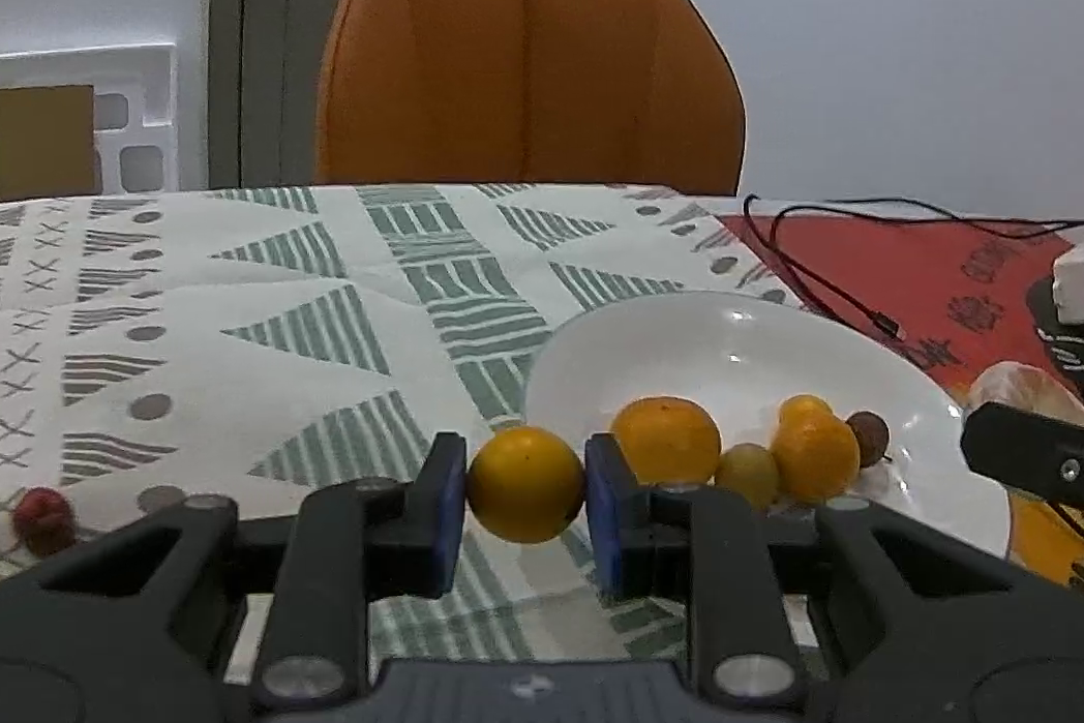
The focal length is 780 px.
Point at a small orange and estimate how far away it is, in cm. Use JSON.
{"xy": [523, 477], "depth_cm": 13.0}
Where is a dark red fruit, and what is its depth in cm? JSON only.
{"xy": [47, 524], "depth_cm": 21.0}
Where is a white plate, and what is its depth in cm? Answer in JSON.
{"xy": [724, 352], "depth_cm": 35.4}
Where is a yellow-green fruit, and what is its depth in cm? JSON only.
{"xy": [747, 468], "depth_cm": 27.6}
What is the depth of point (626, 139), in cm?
83.6
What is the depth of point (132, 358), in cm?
31.0
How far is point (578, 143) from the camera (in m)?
0.828
